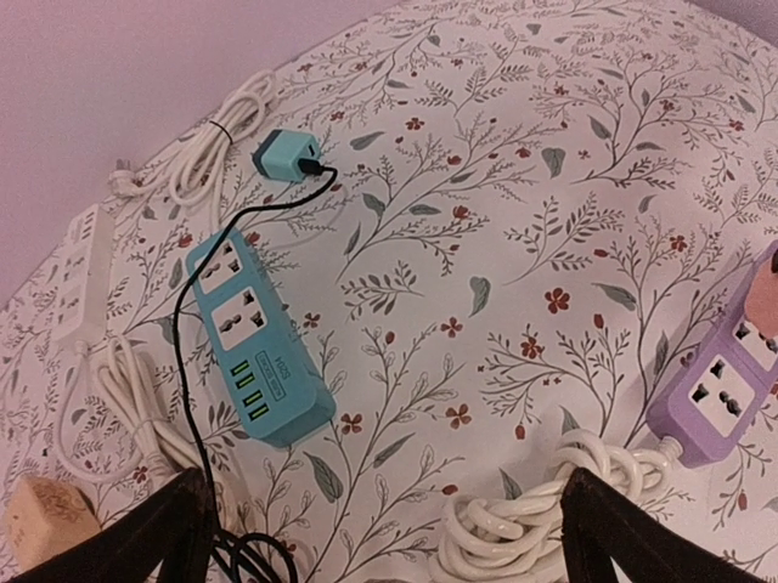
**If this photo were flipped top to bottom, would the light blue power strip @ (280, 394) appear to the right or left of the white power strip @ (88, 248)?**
Right.

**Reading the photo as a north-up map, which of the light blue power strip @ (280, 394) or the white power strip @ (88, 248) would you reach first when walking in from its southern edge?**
The light blue power strip.

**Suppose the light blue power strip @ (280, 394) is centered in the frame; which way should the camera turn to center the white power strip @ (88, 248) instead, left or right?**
Left.

